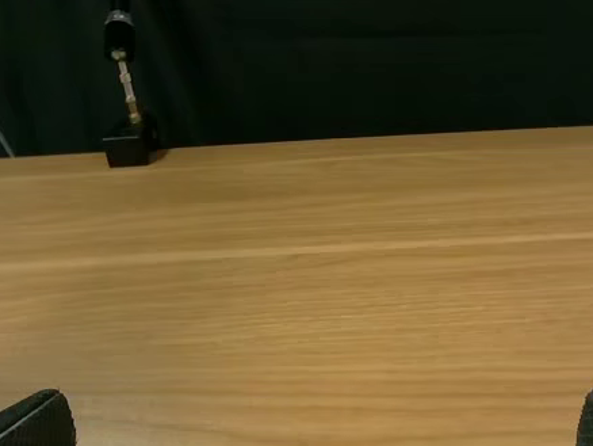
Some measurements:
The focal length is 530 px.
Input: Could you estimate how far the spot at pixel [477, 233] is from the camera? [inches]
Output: approximately 16.4 inches
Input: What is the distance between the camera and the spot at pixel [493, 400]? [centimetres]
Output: approximately 27.7 centimetres
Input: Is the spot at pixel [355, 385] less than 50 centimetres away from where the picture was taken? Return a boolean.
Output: true
